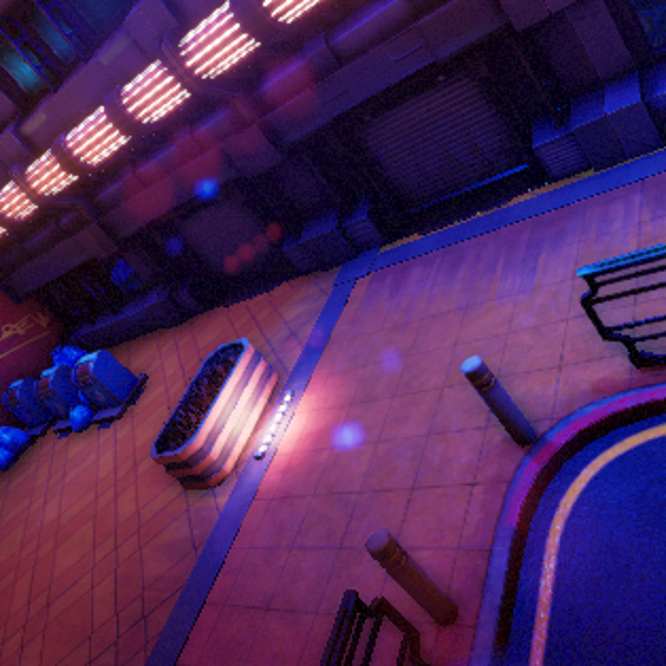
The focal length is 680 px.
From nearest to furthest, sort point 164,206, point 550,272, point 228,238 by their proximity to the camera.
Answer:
1. point 550,272
2. point 164,206
3. point 228,238

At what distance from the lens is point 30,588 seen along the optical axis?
34.7 feet

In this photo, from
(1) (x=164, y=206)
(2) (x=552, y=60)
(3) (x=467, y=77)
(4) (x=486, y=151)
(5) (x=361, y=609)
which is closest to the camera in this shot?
(5) (x=361, y=609)

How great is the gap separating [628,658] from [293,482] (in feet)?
14.1

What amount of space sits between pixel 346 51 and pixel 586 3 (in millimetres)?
3203

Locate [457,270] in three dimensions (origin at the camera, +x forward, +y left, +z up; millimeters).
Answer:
(9890, -1722, 929)

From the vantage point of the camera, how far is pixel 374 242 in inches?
470

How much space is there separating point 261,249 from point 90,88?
4505 mm

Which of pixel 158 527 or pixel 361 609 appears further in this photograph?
pixel 158 527

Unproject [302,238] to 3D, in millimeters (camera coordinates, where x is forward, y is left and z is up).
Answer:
(12325, 612, 1760)

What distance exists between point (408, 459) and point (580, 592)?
7.71 feet

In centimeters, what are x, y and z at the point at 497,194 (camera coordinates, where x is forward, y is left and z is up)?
(1074, -250, 220)

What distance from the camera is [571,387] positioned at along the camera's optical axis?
7.03 meters

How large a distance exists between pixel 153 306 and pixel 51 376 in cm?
270

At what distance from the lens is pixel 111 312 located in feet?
55.3

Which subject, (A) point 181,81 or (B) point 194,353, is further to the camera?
(B) point 194,353

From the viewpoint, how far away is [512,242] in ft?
31.3

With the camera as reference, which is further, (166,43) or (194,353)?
(194,353)

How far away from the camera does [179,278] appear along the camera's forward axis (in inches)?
595

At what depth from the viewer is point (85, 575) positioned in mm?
9876

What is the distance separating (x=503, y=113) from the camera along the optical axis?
390 inches

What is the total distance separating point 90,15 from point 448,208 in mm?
7062

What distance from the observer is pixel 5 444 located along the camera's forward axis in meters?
15.2
